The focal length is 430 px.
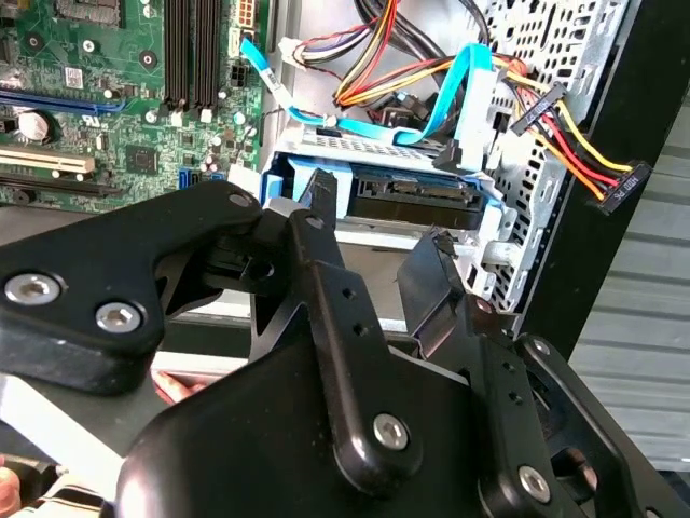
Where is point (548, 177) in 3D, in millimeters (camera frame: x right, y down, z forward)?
(93, -36, 193)

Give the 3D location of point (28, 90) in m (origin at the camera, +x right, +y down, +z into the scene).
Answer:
(-0.223, -0.118, 0.298)

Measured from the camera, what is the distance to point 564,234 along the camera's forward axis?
19.8cm

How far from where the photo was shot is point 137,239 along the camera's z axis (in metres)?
0.081

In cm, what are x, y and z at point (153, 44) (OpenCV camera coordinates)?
(-13.1, -14.6, 29.2)

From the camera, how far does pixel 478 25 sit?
0.297 m

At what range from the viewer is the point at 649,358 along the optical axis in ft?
1.514

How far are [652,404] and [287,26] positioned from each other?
1.819 feet

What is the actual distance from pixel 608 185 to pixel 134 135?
30.7 cm

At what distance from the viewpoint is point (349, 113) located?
331mm

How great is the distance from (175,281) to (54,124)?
0.297 m

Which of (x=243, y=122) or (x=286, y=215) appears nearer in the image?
(x=286, y=215)

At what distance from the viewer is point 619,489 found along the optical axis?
83 mm

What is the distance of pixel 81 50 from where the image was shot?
0.953 ft

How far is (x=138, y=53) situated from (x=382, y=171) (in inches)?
8.13

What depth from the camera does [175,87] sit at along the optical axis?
0.985 feet

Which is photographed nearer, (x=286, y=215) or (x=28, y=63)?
(x=286, y=215)

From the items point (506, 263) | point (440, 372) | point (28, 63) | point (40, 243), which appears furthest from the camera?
point (28, 63)

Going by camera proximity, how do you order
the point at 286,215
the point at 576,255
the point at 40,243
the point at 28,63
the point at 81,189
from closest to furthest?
the point at 40,243, the point at 286,215, the point at 576,255, the point at 28,63, the point at 81,189

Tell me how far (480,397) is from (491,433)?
1.0 centimetres

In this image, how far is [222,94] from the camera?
29.8cm

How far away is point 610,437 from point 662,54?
0.158 meters

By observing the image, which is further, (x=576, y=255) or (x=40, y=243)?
(x=576, y=255)
